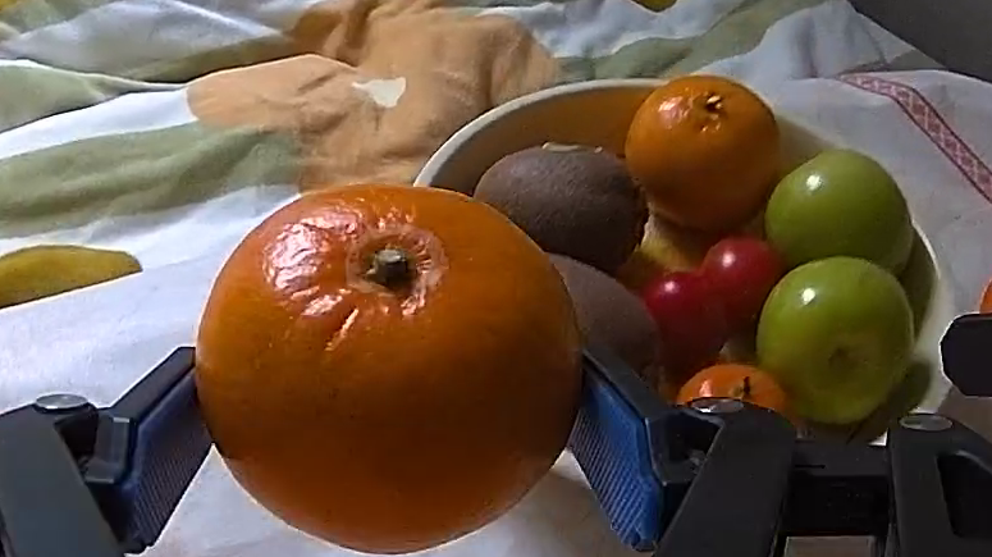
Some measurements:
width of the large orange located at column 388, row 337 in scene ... 0.051 m
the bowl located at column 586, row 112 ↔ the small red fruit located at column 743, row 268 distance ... 0.098 m
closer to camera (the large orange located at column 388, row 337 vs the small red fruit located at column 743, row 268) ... the large orange
